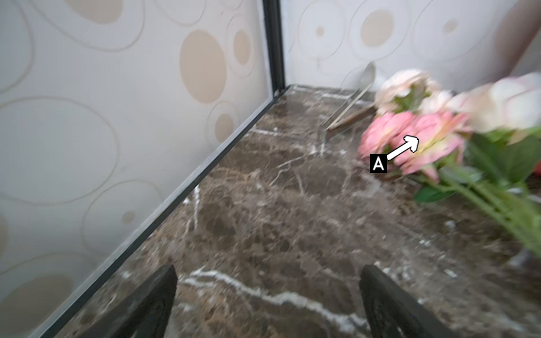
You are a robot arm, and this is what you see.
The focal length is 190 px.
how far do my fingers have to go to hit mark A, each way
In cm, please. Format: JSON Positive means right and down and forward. {"right_cm": 15.1, "down_cm": -2.6, "forward_cm": 12.1}
